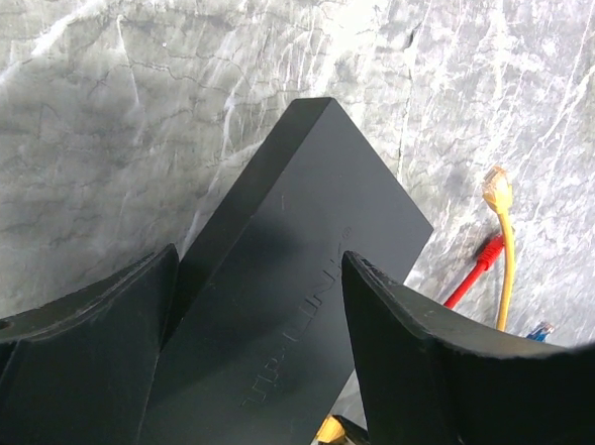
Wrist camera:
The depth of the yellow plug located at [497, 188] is 25.8 cm.
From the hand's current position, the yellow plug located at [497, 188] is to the right.
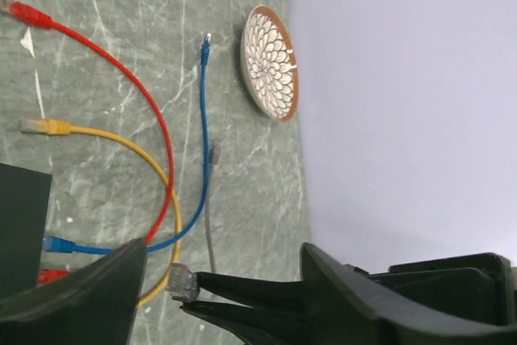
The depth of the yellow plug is 30.1 cm.
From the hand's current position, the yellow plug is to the left.
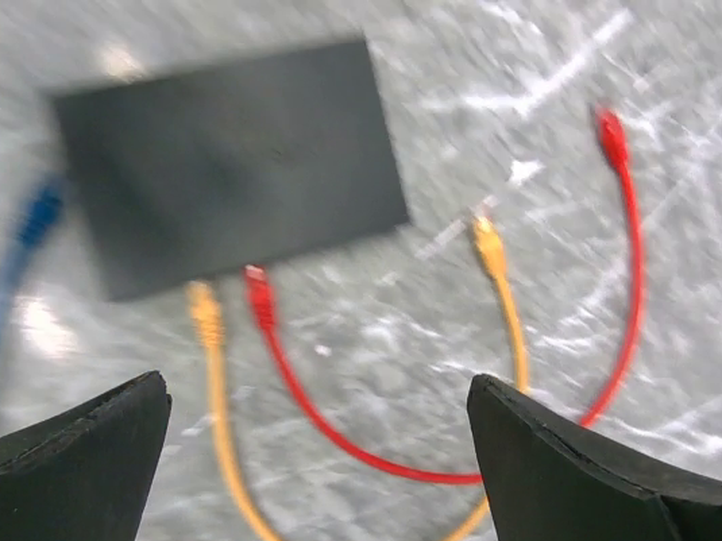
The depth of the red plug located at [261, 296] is 27.4 cm.
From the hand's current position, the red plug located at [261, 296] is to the left.
